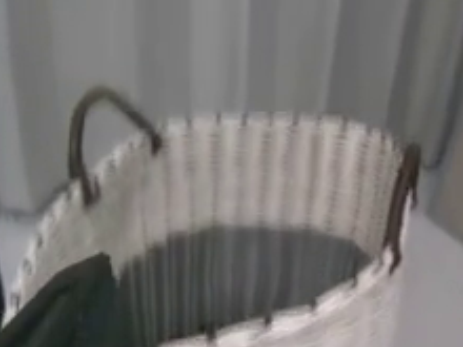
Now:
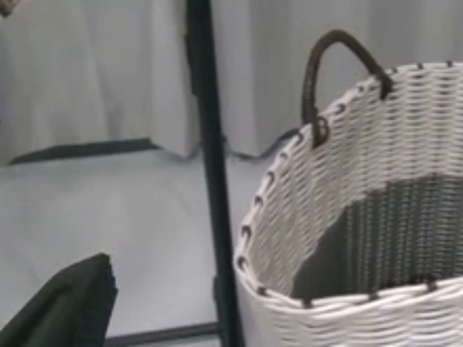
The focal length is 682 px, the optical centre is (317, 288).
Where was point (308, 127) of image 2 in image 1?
[77, 185]
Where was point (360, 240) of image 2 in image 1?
[145, 295]
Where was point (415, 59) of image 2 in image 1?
[188, 109]
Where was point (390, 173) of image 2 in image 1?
[169, 226]
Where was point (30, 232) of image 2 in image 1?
out of view
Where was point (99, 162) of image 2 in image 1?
out of view
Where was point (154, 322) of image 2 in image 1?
out of view
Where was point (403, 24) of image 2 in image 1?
[173, 75]
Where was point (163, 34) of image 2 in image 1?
out of view
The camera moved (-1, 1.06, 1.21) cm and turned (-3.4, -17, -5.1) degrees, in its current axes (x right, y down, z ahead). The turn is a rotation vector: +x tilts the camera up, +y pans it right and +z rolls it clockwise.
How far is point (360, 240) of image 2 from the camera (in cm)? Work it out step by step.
In image 1: (145, 295)
Lens distortion: small
With the camera's turn undone = (145, 295) rotated by (3.4, 17, 5.1) degrees = (352, 249)
Shift in y = 249 - 240 = 9 px, too small to triangulate
Depth: about 84.0 cm
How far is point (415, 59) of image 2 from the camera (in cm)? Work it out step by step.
In image 1: (188, 109)
Lens distortion: small
With the camera's turn undone = (188, 109) rotated by (3.4, 17, 5.1) degrees = (410, 65)
Shift in y = 65 - 59 = 6 px, too small to triangulate
Depth: about 149.0 cm
